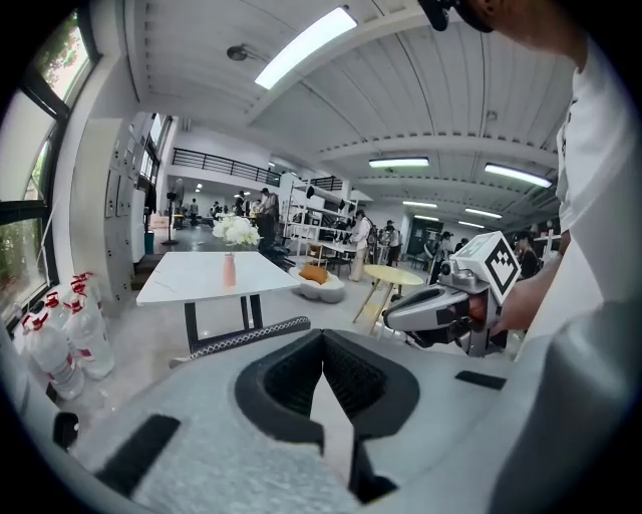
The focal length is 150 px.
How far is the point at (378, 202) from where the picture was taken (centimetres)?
482.6 cm
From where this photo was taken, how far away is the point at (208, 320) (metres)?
1.245 m
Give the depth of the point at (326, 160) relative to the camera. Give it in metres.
3.396 m
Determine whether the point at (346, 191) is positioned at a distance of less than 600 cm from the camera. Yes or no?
Yes
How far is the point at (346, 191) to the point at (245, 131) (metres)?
3.181 m
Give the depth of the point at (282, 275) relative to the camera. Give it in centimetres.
83.8 cm
